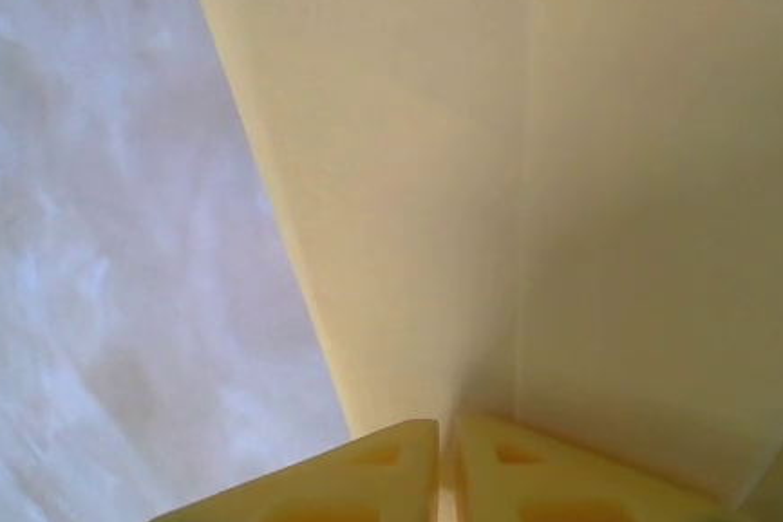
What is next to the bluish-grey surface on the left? A plain cream or yellowish surface is next to it, on its right.
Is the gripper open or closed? The gripper is closed or nearly closed, with only a narrow gap between its fingertips.
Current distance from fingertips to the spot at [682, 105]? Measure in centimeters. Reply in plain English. Close to 5.4 centimetres.
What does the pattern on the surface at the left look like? It has a cloudy, marble-like pattern of pale and darker patches.
